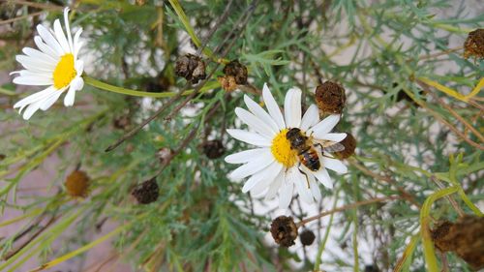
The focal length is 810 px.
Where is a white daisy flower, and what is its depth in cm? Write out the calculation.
Position in the image: (279, 151)
Endpoints: (247, 96), (311, 202)
Size in the image = √((311 − 247)² + (202 − 96)²) = 124 px
Actual size ≈ 3.6 cm
Depth = focal length × actual size / size in the image = 810 × 3.6 / 124 = 23.5 cm
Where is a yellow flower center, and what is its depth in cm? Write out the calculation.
Position in the image: (284, 150)
Endpoints: (278, 134), (289, 166)
Size in the image = √((289 − 278)² + (166 − 134)²) = 34 px
Actual size ≈ 1.0 cm
Depth = focal length × actual size / size in the image = 810 × 1.0 / 34 = 23.8 cm
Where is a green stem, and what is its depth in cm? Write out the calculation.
Position in the image: (141, 93)
Endpoints: (84, 81), (219, 85)
Size in the image = √((219 − 84)² + (85 − 81)²) = 135 px
Actual size ≈ 3.6 cm
Depth = focal length × actual size / size in the image = 810 × 3.6 / 135 = 21.6 cm
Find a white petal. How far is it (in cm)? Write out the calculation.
Position in the image: (249, 137)
Endpoints: (226, 131), (270, 143)
Size in the image = √((270 − 226)² + (143 − 131)²) = 46 px
Actual size ≈ 1.3 cm
Depth = focal length × actual size / size in the image = 810 × 1.3 / 46 = 22.9 cm
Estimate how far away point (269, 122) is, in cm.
23.7
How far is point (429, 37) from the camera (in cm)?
27.6
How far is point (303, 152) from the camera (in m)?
0.227
